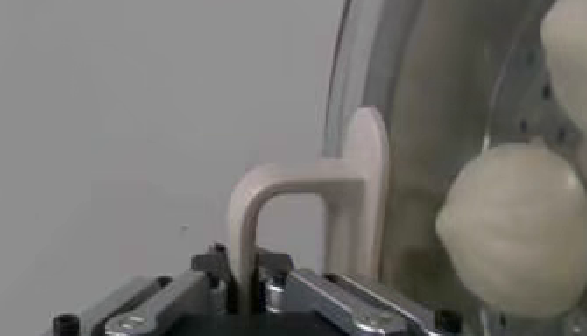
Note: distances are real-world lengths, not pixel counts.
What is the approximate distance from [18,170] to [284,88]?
0.783ft

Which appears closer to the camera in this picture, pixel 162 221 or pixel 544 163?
pixel 544 163

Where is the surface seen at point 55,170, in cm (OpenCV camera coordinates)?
(-20.3, 0.3, 46.8)

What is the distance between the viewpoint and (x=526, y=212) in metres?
0.261

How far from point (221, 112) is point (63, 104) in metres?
0.135

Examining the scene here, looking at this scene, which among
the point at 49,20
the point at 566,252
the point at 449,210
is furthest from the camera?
the point at 49,20

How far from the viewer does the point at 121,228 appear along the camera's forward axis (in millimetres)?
484

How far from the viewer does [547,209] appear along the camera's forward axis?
25.8cm

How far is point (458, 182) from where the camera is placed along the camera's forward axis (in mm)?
293

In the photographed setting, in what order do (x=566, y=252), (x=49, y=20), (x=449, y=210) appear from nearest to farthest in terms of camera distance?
(x=566, y=252), (x=449, y=210), (x=49, y=20)

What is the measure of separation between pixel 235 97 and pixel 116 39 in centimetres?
11.3

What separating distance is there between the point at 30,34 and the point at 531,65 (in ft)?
1.232

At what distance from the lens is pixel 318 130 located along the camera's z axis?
50.8 cm

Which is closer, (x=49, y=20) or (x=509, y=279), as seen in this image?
(x=509, y=279)

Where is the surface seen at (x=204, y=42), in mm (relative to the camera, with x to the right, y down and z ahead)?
(-77, -107, 481)

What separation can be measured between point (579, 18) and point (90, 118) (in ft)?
1.216

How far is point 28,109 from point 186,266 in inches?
7.53

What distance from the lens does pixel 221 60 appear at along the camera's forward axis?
0.486m

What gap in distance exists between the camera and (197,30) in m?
0.479

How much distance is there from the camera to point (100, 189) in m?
0.477

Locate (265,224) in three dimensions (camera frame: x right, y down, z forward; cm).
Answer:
(-2.6, 4.9, 51.2)

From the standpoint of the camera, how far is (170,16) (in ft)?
1.553
